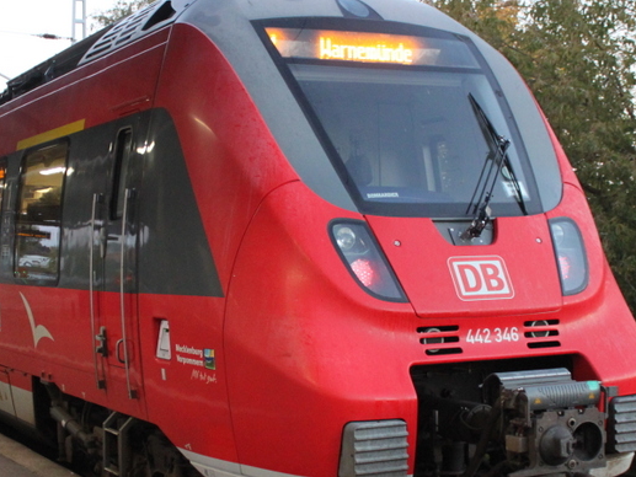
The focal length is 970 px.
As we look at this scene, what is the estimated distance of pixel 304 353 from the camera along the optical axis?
4.33 metres

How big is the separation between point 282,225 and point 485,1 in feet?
26.1

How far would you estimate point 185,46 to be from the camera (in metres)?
5.31

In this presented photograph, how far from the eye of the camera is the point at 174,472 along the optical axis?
5.74m

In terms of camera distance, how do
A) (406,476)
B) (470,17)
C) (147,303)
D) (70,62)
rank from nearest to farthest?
(406,476)
(147,303)
(70,62)
(470,17)

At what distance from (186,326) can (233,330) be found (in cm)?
46

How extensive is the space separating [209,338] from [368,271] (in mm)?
907

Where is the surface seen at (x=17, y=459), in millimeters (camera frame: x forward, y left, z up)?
(7436, 2341, -1722)

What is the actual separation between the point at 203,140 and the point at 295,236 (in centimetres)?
86

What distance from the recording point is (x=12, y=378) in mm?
7781

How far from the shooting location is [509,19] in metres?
11.8

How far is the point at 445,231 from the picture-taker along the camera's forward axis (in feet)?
16.1

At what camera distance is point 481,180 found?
207 inches

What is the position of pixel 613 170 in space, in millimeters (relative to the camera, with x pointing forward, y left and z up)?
(9485, -2869, 660)

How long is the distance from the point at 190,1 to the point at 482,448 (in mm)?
3185

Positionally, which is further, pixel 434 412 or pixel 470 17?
pixel 470 17

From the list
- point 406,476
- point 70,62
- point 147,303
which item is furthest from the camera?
point 70,62

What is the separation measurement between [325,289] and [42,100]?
375cm

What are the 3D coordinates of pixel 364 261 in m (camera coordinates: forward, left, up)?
(4.58, -0.22, -0.11)

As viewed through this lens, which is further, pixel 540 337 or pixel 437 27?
pixel 437 27

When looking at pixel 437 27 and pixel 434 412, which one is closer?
pixel 434 412

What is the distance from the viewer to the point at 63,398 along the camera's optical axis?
23.4 feet

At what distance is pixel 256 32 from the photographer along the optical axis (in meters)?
5.19
